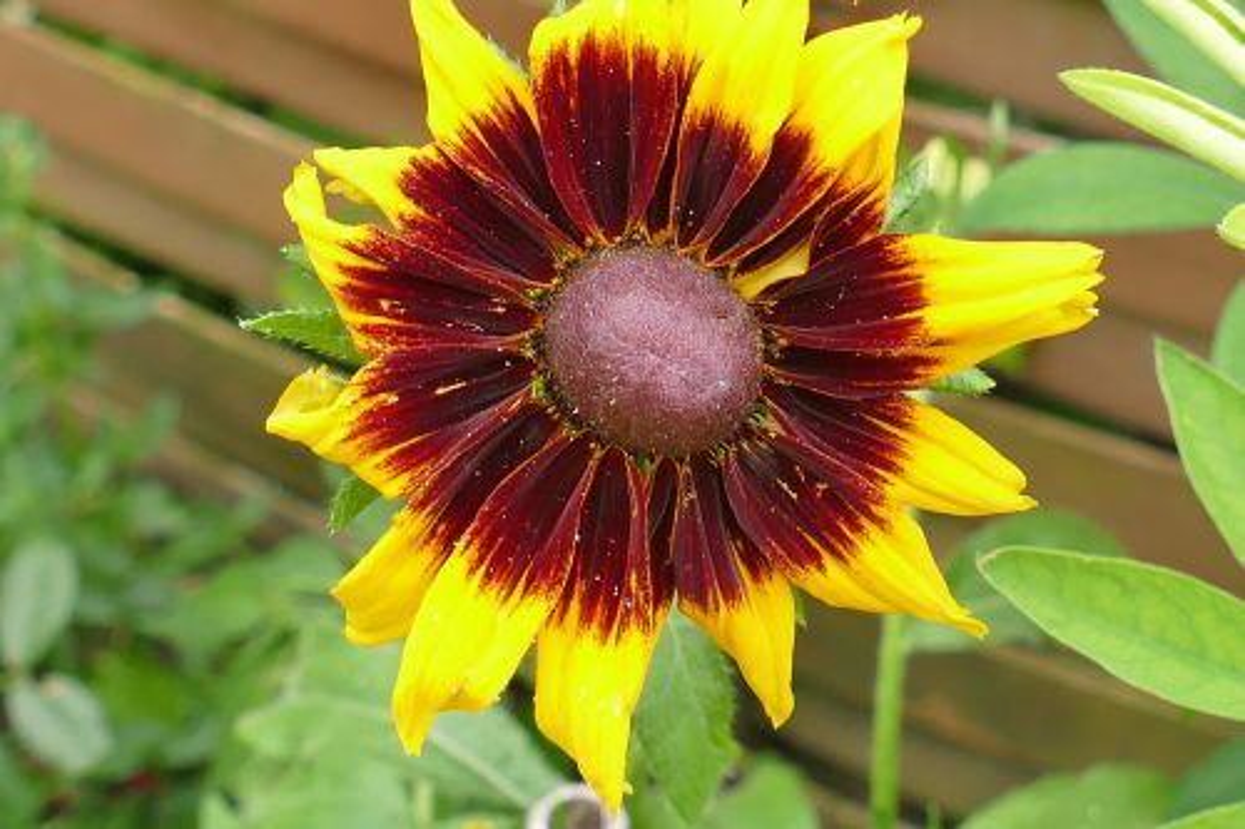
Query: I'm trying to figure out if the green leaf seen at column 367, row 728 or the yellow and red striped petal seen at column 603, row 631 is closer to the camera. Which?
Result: Weighing the green leaf seen at column 367, row 728 against the yellow and red striped petal seen at column 603, row 631 for camera distance, the nearer is the yellow and red striped petal.
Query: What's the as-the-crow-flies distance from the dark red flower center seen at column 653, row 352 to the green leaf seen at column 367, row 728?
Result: The distance separating the dark red flower center seen at column 653, row 352 and the green leaf seen at column 367, row 728 is roughly 12.8 cm.
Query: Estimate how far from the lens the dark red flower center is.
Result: The distance between the lens and the dark red flower center is 28.0 cm.
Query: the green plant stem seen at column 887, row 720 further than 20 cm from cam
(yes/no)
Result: Yes
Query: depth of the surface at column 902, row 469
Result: The surface at column 902, row 469 sits 27.7 cm from the camera.
